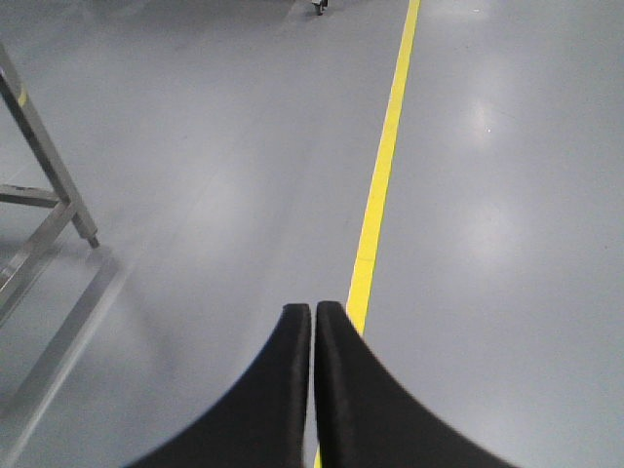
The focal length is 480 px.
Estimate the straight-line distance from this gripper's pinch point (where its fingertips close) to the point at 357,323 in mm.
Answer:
1171

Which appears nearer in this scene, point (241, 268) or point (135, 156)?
point (241, 268)

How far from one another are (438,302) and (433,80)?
1.178 meters

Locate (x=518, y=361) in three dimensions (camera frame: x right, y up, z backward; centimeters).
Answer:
(49.9, -34.7, -117.2)

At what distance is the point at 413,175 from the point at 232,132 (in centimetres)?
72.0

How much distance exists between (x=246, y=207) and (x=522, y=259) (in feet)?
2.808

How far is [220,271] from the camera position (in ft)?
4.575

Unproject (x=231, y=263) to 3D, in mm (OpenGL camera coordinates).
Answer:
(-236, -135, -1414)

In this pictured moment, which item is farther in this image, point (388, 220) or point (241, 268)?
point (388, 220)

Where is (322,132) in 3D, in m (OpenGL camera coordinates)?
(0.041, 0.333, -1.866)

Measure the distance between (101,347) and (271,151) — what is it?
34.98 inches

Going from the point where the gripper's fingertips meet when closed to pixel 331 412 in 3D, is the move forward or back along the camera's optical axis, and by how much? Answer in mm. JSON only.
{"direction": "back", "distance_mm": 38}

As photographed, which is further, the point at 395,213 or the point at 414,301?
the point at 395,213

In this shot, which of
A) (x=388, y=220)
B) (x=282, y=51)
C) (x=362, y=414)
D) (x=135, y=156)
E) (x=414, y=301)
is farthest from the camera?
(x=282, y=51)

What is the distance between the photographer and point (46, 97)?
6.893ft

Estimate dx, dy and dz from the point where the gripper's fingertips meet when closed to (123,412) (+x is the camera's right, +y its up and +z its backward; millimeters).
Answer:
(-431, -418, -990)

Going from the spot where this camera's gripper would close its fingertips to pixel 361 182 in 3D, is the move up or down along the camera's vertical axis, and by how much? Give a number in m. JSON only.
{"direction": "up", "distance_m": 0.150}

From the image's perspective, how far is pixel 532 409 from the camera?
3.573 ft

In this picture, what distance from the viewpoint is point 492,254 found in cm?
140.8

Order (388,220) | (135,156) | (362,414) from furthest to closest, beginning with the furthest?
(135,156) > (388,220) > (362,414)

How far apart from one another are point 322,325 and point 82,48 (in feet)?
8.953

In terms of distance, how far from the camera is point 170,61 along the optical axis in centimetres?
229.7

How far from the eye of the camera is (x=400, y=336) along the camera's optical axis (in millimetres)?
1227

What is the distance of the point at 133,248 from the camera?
1.469 m

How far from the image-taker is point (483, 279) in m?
1.347

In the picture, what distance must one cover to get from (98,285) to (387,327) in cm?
81.6

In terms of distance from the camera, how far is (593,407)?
1.089 meters
